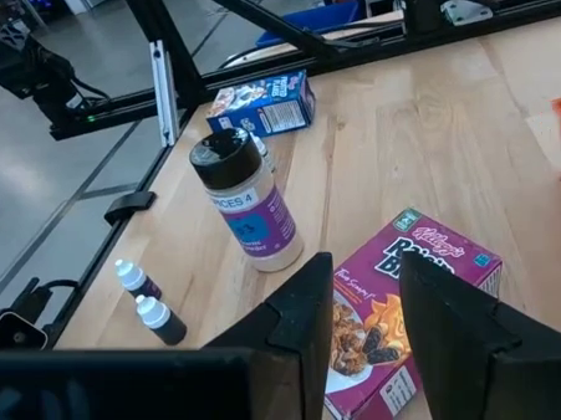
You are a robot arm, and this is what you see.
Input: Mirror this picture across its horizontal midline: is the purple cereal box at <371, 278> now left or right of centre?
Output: right
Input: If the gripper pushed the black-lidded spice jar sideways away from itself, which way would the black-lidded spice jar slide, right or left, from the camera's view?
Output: left
